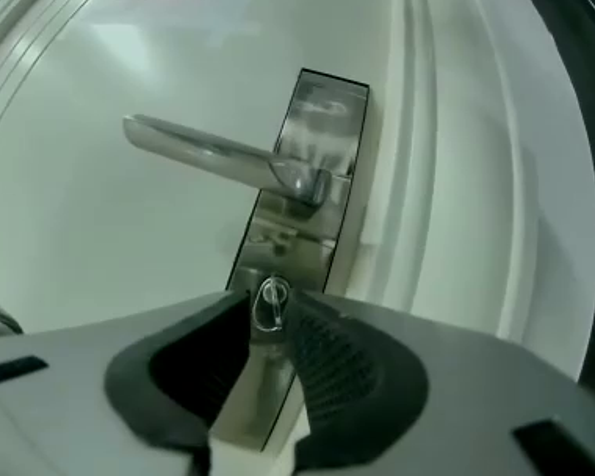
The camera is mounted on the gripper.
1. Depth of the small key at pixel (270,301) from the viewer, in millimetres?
169
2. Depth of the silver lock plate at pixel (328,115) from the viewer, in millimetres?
187
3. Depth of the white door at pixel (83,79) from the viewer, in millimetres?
179
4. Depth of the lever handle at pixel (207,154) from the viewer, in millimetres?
122
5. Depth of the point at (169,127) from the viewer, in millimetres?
117
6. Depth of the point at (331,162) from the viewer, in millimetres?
182
